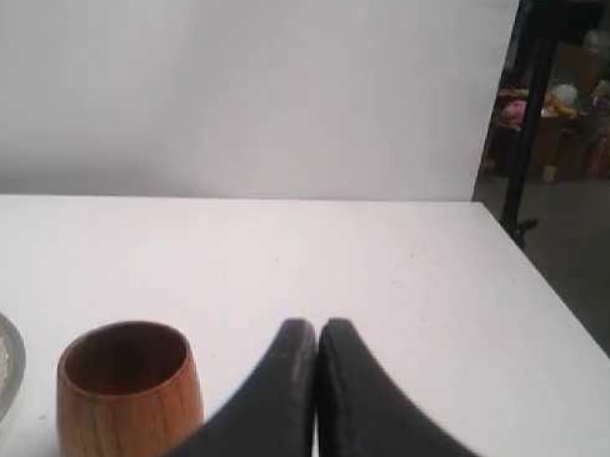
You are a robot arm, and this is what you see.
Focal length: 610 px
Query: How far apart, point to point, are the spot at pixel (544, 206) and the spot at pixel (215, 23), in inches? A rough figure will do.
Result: 92 inches
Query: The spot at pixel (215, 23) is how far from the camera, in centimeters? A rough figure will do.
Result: 65 centimeters
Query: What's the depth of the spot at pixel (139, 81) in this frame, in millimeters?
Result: 681 millimeters
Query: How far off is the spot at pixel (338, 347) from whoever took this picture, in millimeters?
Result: 108 millimeters
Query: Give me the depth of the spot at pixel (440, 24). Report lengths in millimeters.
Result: 660 millimeters
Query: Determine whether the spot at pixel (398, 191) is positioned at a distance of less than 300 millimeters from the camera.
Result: no
